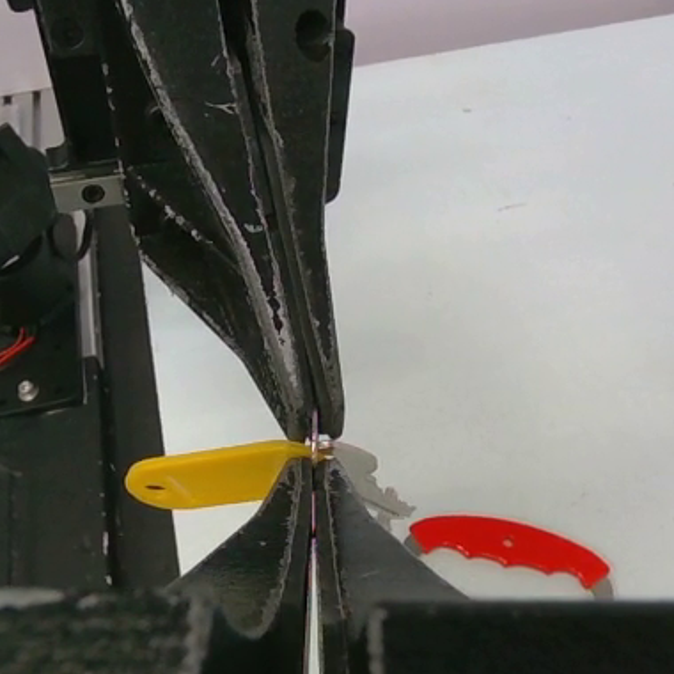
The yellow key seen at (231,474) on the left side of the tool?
Yes

